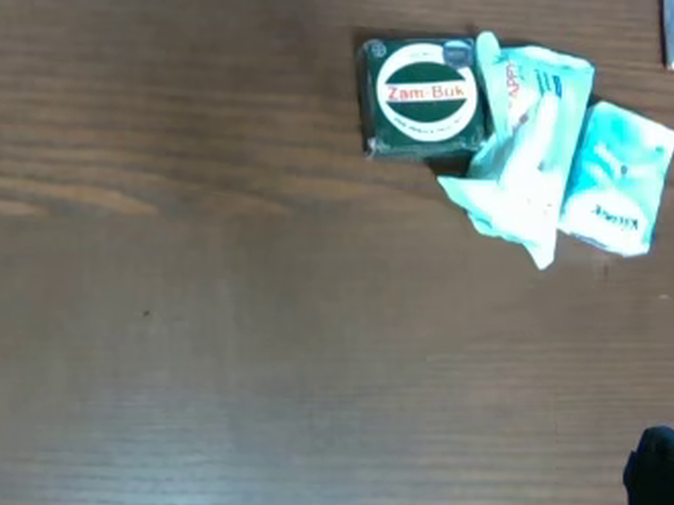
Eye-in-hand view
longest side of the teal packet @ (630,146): 7.7 centimetres
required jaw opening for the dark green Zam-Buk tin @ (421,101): 6.4 centimetres
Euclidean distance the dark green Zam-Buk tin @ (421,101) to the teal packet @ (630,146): 11.8 centimetres
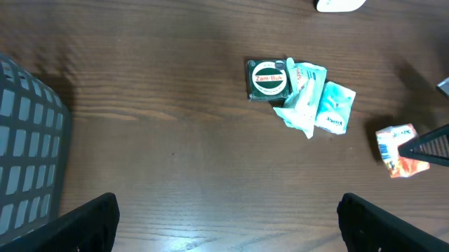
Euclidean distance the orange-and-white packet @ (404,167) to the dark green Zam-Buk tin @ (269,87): 24.2 centimetres
